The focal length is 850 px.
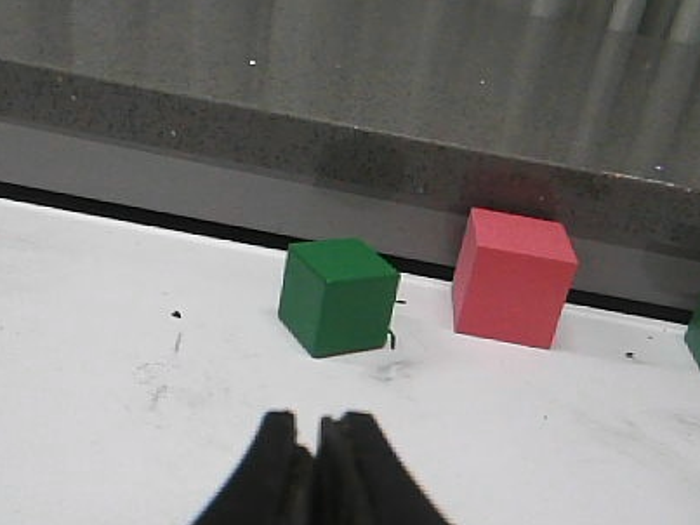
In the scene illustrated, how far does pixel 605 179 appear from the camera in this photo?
0.54 m

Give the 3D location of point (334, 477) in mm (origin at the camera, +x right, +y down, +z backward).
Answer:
(-2, 27, -108)

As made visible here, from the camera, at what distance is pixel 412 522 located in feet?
0.29

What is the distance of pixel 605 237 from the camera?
0.56 m

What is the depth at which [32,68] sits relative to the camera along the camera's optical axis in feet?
1.78

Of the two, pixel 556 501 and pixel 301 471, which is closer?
pixel 301 471

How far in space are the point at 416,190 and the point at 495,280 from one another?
0.09 metres

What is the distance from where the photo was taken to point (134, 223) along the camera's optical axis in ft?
1.90

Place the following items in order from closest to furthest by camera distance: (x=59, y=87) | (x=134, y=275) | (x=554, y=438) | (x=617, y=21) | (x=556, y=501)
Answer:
(x=556, y=501) < (x=554, y=438) < (x=134, y=275) < (x=59, y=87) < (x=617, y=21)

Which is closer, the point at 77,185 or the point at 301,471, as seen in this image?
the point at 301,471

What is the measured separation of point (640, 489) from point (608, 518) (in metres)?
0.03

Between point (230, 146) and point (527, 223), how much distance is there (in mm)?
197

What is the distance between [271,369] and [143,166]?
19.4cm

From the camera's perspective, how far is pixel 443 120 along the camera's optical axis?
0.59 meters

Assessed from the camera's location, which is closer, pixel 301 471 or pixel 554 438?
pixel 301 471

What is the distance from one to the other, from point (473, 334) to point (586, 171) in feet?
0.42

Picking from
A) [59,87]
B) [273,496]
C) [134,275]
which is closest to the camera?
[273,496]

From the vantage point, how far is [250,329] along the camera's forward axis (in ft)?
1.58

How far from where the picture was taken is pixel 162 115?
551 millimetres

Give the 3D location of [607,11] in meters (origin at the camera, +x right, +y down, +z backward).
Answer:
(0.322, -0.315, -1.091)

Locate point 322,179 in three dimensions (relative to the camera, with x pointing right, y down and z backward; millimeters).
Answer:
(-18, -54, -561)

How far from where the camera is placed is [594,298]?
22.89 inches

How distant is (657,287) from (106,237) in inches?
14.33
